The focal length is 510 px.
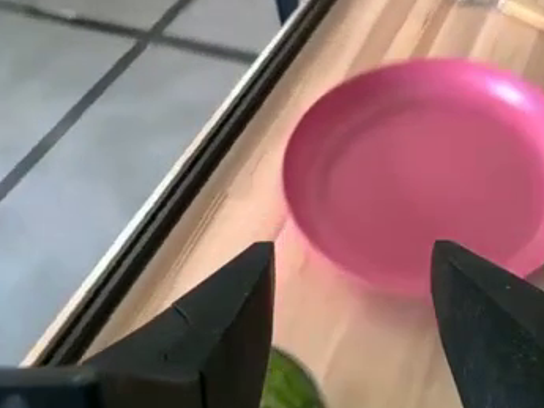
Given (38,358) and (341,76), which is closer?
(38,358)

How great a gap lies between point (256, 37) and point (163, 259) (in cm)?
188.9

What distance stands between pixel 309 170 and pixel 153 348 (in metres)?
0.409

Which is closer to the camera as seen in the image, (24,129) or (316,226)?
(316,226)

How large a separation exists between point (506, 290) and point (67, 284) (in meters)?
1.688

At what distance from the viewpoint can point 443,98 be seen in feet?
1.601

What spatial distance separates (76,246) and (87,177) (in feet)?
0.983

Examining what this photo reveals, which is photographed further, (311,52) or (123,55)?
(123,55)

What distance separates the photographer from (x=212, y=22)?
91.73 inches

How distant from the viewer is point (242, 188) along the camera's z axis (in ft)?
1.626

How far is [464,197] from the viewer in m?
0.432

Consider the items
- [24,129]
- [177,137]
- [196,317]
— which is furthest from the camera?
[24,129]

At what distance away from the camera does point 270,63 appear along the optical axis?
576 mm

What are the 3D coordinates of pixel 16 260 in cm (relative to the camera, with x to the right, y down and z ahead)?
(-82.0, 18.0, 172.0)

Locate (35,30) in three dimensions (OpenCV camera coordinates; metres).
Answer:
(-1.167, -0.862, 2.573)

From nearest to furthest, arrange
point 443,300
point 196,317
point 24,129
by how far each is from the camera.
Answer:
point 196,317
point 443,300
point 24,129

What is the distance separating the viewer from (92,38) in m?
2.423

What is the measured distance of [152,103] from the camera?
2.070 metres

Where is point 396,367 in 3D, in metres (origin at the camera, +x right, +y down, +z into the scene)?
(0.090, 0.118, 0.366)

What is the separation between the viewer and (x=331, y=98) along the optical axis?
0.491 metres

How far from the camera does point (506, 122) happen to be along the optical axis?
45.7 cm

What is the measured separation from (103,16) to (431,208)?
251.0 centimetres
